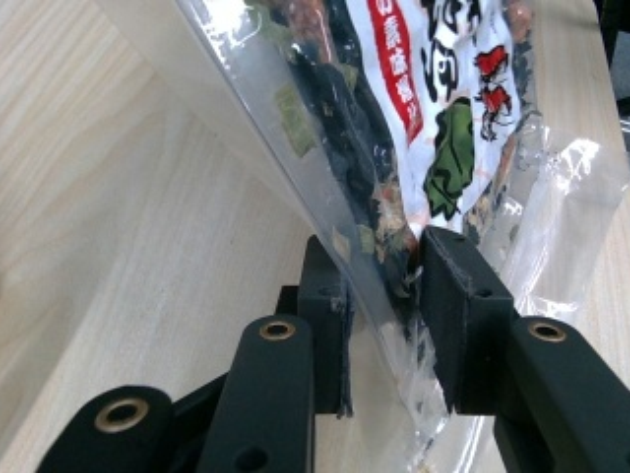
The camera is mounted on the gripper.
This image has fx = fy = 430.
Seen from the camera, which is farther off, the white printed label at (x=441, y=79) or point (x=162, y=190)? Point (x=162, y=190)
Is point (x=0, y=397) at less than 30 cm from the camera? Yes
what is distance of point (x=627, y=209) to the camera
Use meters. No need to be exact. 0.20 m
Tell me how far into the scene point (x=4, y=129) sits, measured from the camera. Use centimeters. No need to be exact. 20 cm
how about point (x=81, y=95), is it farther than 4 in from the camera Yes
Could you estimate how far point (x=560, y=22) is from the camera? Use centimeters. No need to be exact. 27 cm
